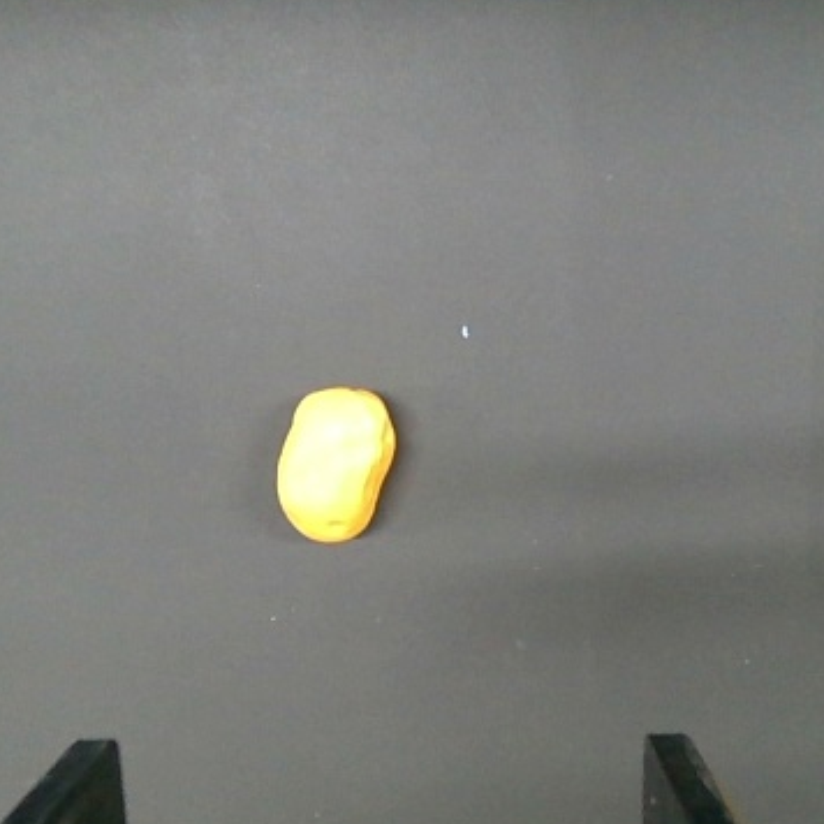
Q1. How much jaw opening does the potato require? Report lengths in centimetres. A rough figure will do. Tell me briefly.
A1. The potato is roughly 6 cm across.

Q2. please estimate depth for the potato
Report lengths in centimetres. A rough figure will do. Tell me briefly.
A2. The camera is separated from the potato by 51 cm.

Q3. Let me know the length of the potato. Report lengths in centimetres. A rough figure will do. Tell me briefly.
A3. Measured end to end, the potato is approximately 9 cm.

